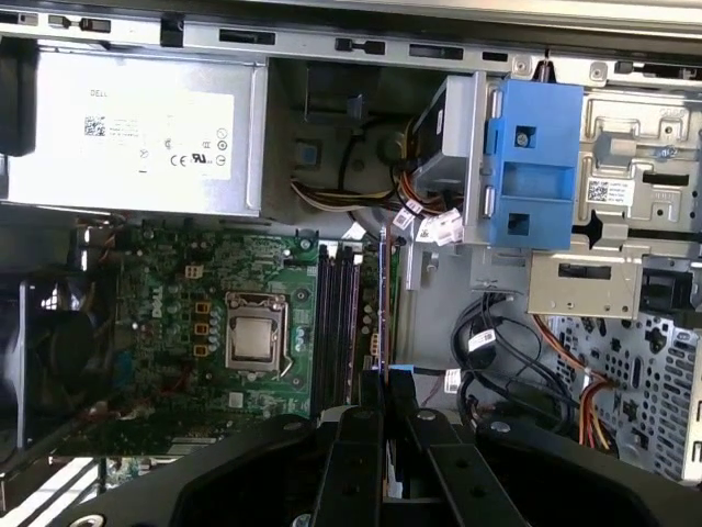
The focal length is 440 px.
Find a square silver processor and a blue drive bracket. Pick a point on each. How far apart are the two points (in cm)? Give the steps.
Square silver processor: at (257, 315), depth ≈ 36.6 cm
Blue drive bracket: at (532, 142), depth ≈ 21.5 cm
Gap across the image ≈ 19.9 cm
Depth gap = 36.6 - 21.5 = 15.1 cm
Total distance = √(gap across the image² + depth gap²) = √(19.9² + 15.1²) = 25.0 cm
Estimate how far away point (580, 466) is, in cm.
9.0
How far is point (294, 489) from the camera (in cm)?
10.6
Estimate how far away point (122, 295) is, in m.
0.367
